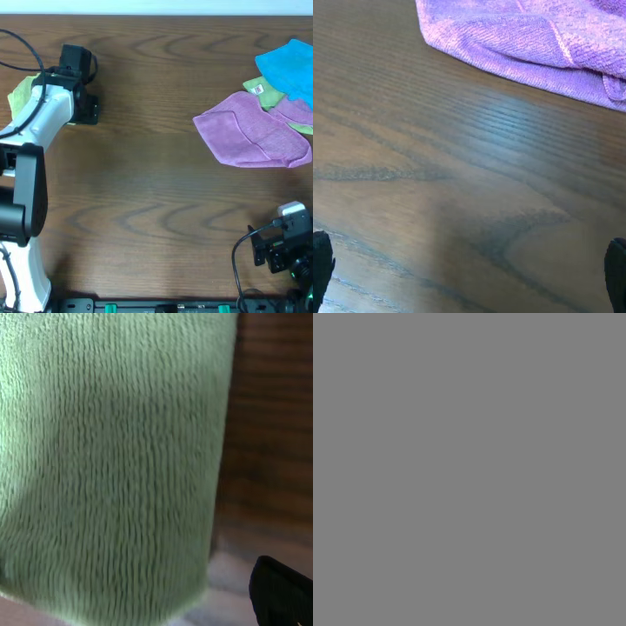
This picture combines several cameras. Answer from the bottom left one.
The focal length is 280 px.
the small light-green terry cloth at (56, 444) height off gripper centerline, wrist view = Up 4 cm
L/R of the small light-green terry cloth at (56, 444) w.r.t. gripper = Left
the small light-green terry cloth at (56, 444) approach-axis distance ahead of gripper = 2 cm
